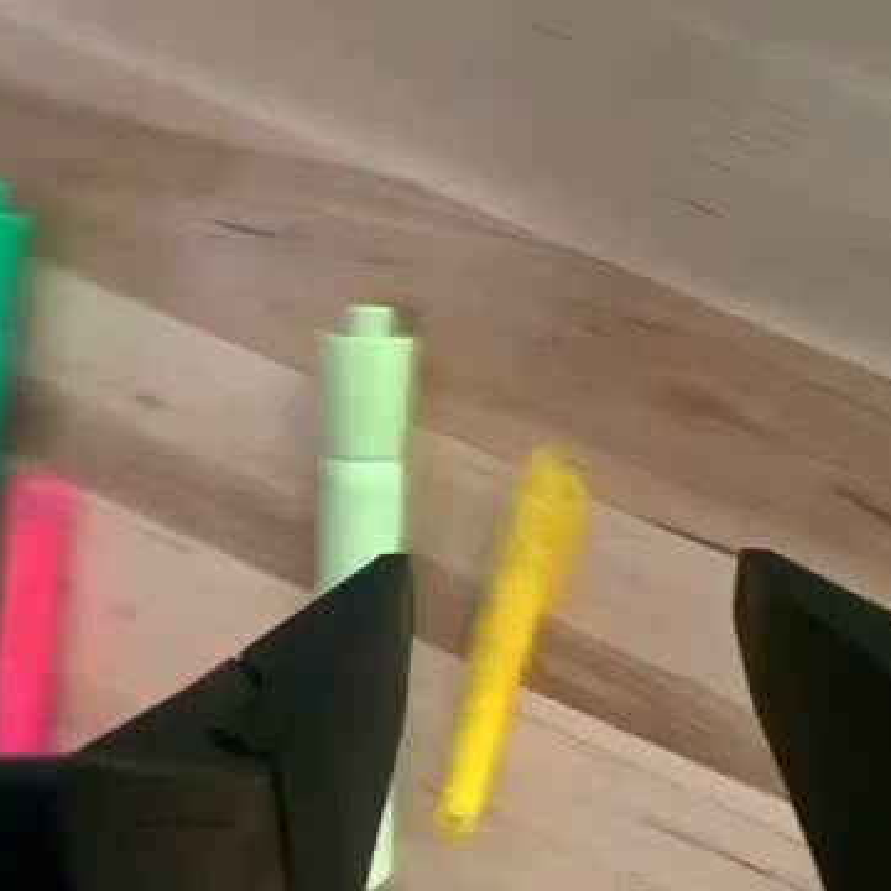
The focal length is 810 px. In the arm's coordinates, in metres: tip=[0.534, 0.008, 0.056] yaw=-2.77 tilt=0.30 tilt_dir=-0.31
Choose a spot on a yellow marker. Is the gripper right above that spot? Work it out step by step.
Yellow marker: pixel (550, 496)
Going straight down, the gripper lands at: (625, 495)
Error right in the picture ≈ -0.014 m
Error up in the picture ≈ 0.000 m
Picture right, in the arm's axes = (cos(yaw), sin(yaw)) = (cos(-2.77), sin(-2.77)) = (-0.932, -0.363)
Picture up, in the arm's axes = (-sin(yaw), cos(yaw)) = (0.363, -0.932)
Move = error right × picture right + error up × picture up = -0.014 × (-0.932, -0.363) + 0.000 × (0.363, -0.932) = (0.013, 0.005) m
New position = tip + move = (0.534, 0.008) + (0.013, 0.005) = (0.547, 0.013) m
Length of the move = √(0.013² + 0.005²) = 0.014 m
Lined up (within 0.02 m)? 0.014 < 0.02, so yes
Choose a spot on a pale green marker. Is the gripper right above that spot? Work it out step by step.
Pale green marker: pixel (370, 355)
Going straight down, the gripper lands at: (625, 495)
Error right in the picture ≈ -0.046 m
Error up in the picture ≈ 0.028 m
Picture right, in the arm's axes = (cos(yaw), sin(yaw)) = (cos(-2.77), sin(-2.77)) = (-0.932, -0.363)
Picture up, in the arm's axes = (-sin(yaw), cos(yaw)) = (0.363, -0.932)
Move = error right × picture right + error up × picture up = -0.046 × (-0.932, -0.363) + 0.028 × (0.363, -0.932) = (0.053, -0.009) m
New position = tip + move = (0.534, 0.008) + (0.053, -0.009) = (0.587, -0.001) m
Length of the move = √(0.053² + (-0.009)²) = 0.054 m
Lined up (within 0.02 m)? 0.054 ≥ 0.02, so no
